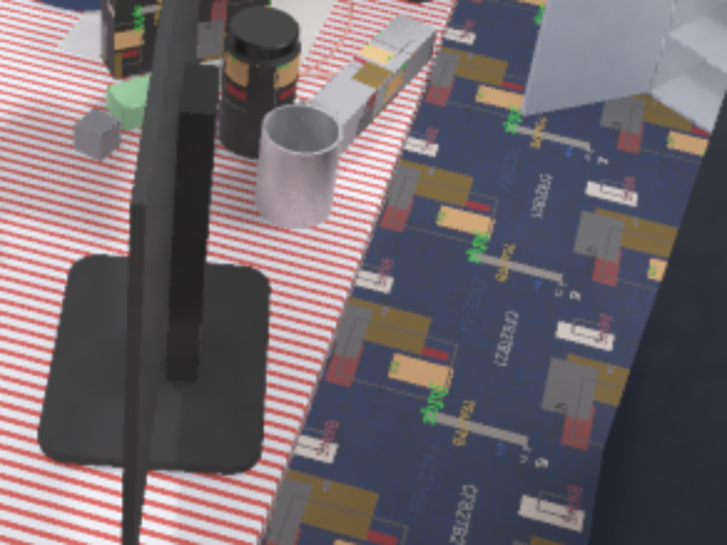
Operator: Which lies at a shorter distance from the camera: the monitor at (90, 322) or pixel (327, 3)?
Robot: The monitor at (90, 322) is the nearer one.
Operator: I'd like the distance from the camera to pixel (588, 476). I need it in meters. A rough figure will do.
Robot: About 2.4m from the camera.
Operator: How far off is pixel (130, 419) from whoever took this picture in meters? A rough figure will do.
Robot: About 0.9m from the camera.
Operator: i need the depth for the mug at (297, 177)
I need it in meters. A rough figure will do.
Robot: Depth: 1.3m.
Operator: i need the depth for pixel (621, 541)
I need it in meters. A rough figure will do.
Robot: It's about 1.9m away.
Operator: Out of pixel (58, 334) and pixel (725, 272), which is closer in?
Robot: The closer one is pixel (58, 334).
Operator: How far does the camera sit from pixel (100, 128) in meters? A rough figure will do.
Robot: The depth is 1.4m.
